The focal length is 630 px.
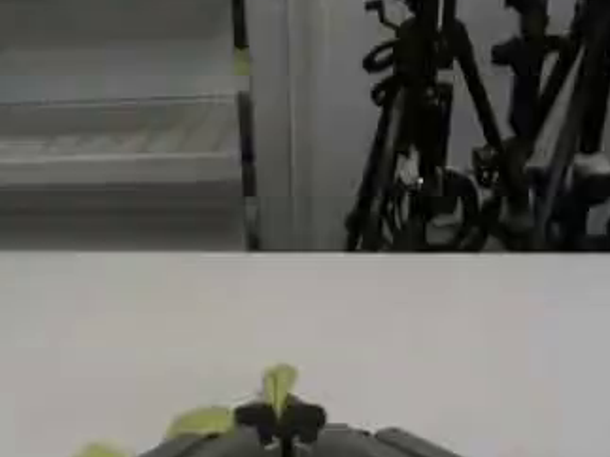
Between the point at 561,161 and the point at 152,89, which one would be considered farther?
the point at 152,89

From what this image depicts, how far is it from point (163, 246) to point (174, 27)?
17.08 inches

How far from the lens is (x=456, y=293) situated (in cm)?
39.2

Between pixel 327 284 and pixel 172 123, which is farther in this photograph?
pixel 172 123

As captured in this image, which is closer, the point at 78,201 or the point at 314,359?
the point at 314,359

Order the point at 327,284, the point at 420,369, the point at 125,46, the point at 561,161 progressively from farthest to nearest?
the point at 125,46 > the point at 561,161 > the point at 327,284 > the point at 420,369

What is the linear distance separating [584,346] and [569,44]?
28.74 inches

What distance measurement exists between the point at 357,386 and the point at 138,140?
0.80m

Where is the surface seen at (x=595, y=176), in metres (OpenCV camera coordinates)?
(0.465, -0.081, 1.046)

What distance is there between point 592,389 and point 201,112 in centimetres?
93.8

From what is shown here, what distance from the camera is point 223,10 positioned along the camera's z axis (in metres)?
1.18

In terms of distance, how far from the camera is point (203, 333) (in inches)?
14.08

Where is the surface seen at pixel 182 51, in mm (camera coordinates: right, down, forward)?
(-236, -332, 1208)

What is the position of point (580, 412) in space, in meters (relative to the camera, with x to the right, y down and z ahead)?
(0.126, 0.085, 0.288)

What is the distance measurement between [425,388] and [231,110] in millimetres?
900

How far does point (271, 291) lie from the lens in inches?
15.82

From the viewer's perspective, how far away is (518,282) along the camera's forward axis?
0.40m

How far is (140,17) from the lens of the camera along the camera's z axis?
3.910 ft

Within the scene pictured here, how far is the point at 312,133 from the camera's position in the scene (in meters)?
1.38

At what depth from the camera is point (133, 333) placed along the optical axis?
0.36 meters

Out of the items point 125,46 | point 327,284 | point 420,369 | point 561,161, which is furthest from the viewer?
point 125,46

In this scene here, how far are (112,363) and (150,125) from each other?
812mm

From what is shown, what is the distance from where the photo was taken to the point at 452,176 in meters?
0.93
